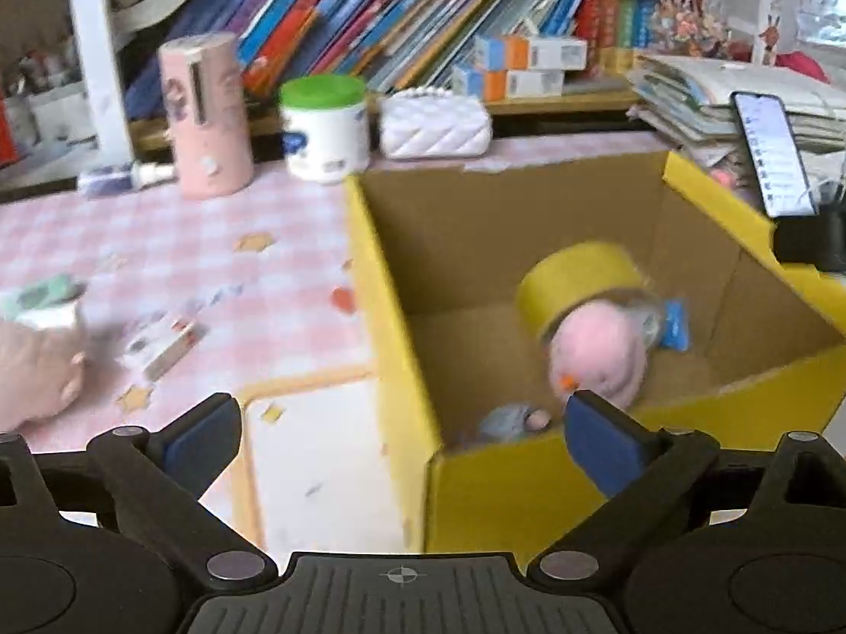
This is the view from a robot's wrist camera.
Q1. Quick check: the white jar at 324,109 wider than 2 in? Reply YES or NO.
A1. YES

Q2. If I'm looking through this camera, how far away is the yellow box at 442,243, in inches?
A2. 14.8 in or so.

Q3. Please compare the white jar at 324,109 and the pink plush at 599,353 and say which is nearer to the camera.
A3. The pink plush, it seems.

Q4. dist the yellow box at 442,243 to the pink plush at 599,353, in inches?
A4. Around 5.5 in.

